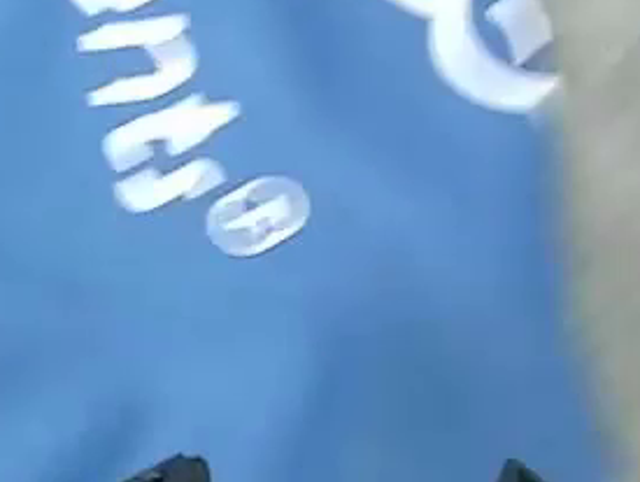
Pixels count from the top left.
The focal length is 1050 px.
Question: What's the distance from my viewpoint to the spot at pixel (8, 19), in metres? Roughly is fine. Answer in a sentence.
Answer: The z-distance from the camera to the spot at pixel (8, 19) is 0.18 m.

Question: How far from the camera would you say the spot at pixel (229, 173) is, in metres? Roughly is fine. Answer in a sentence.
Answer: The distance between the lens and the spot at pixel (229, 173) is 0.19 m.

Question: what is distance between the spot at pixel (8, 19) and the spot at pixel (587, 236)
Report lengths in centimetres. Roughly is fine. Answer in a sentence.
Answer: In the real scene, the spot at pixel (8, 19) and the spot at pixel (587, 236) are separated by 12 cm, point to point.

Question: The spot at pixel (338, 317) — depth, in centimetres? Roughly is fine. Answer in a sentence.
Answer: The spot at pixel (338, 317) has a depth from the camera of 20 cm.

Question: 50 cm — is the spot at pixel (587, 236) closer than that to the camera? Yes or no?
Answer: Yes

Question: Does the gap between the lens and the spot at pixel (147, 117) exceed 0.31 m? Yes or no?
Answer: No

